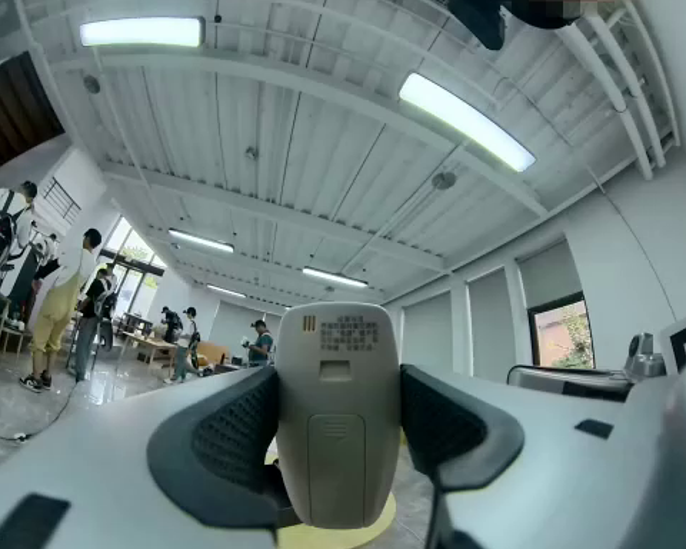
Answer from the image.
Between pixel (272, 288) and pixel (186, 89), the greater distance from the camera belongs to pixel (272, 288).
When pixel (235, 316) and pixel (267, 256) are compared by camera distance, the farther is pixel (235, 316).
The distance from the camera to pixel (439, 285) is 4.0 m.
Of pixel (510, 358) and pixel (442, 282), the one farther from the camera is pixel (442, 282).
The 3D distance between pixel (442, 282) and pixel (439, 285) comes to 0.1 m.
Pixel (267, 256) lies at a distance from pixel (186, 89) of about 3.4 m.
